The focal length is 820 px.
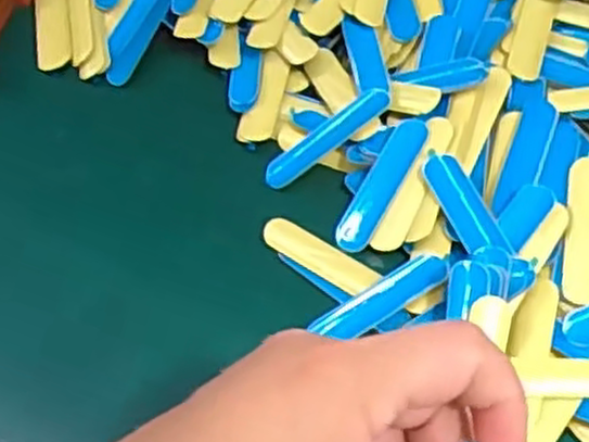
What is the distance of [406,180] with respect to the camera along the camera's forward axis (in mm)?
342

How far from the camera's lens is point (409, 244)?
334mm

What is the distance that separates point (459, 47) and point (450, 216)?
9.4 centimetres

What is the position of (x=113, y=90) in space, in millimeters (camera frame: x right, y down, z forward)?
(-86, -61, 392)

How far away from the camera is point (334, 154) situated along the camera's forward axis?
36.3 centimetres

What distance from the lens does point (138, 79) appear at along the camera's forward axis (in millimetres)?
396

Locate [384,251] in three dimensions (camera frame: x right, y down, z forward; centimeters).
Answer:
(3.6, 1.3, 33.6)

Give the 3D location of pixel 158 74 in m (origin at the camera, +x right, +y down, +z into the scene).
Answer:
(-0.065, -0.069, 0.397)

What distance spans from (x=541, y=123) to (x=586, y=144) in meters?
0.020

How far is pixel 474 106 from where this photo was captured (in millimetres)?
357

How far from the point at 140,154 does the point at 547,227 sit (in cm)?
17.5

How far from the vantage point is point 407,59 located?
0.385 meters

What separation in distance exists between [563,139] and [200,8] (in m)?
0.176

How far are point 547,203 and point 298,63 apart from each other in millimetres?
130

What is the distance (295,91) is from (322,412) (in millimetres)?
226

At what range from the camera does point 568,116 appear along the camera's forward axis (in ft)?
1.164

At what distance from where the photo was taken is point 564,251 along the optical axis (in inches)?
12.69

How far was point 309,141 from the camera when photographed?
361mm
